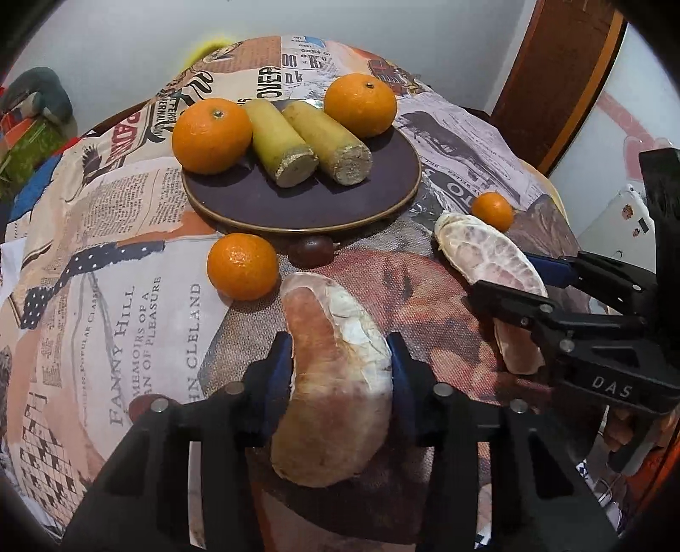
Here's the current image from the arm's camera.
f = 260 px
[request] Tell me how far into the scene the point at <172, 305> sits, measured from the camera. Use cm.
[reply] 12.0 centimeters
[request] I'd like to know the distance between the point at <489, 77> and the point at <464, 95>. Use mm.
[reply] 317 millimeters
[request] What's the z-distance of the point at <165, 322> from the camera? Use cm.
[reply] 11.4 centimeters
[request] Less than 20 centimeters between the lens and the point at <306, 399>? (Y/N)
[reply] Y
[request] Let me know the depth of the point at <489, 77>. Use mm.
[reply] 1424 millimeters
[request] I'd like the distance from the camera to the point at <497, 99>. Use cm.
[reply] 154.8 centimeters
